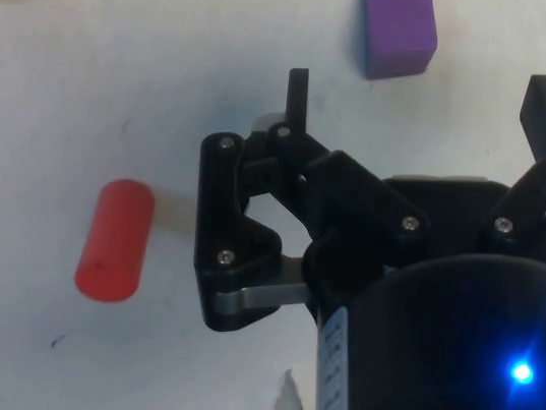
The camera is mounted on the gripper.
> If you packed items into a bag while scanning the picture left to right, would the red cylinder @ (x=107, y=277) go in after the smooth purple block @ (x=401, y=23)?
no
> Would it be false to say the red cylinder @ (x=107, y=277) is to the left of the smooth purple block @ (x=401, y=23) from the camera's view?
no
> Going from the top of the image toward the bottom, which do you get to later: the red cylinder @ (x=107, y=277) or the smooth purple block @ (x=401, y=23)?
the red cylinder
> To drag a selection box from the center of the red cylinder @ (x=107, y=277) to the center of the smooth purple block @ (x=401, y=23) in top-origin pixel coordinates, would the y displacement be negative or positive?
negative
